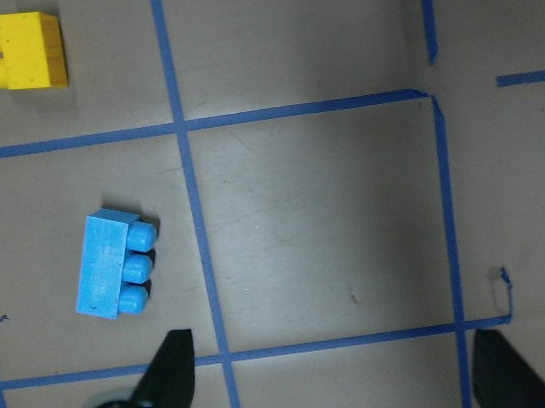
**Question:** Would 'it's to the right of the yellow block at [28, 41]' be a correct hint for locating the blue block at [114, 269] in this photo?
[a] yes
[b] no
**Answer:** [a] yes

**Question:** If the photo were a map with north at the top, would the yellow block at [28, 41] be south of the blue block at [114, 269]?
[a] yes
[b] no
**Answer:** [b] no

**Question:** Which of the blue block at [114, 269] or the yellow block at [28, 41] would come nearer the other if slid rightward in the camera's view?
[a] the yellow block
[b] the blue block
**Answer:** [a] the yellow block

